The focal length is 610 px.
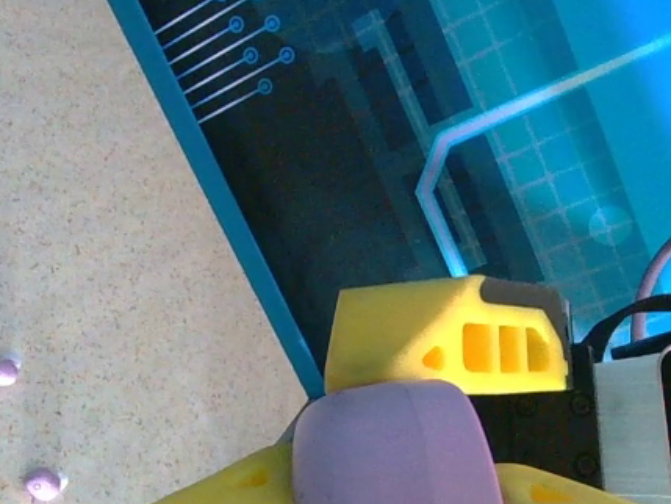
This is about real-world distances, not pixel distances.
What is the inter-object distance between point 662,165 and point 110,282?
1.737 ft

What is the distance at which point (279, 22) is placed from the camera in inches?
26.71

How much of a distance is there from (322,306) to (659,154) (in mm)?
411

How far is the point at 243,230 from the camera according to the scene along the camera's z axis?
74.1 centimetres

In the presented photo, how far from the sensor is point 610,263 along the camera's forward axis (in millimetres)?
625

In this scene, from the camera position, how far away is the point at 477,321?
126 mm

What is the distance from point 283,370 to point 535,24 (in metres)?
0.449

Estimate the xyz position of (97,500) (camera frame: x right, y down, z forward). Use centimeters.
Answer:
(-16.2, 17.0, 42.8)

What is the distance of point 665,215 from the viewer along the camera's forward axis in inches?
23.46

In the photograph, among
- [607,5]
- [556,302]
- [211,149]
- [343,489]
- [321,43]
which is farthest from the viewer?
[211,149]

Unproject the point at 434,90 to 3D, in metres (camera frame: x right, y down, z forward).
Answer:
(0.105, -0.171, 0.641)

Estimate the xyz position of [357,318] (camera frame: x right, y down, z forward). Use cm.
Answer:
(0.5, 1.4, 12.8)

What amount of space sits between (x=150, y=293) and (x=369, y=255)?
0.258m

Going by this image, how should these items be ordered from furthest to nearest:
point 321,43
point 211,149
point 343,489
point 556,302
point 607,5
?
point 211,149 > point 321,43 > point 607,5 > point 556,302 > point 343,489

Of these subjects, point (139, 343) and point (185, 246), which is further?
point (185, 246)

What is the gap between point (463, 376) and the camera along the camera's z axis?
12.0cm

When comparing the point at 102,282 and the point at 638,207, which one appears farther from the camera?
the point at 638,207

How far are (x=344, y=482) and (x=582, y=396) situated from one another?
114 millimetres

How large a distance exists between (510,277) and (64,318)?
440 mm

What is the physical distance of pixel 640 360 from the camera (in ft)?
0.534

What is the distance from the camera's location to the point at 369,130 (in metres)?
0.674

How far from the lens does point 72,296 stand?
1.570ft

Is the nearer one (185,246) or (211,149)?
(185,246)
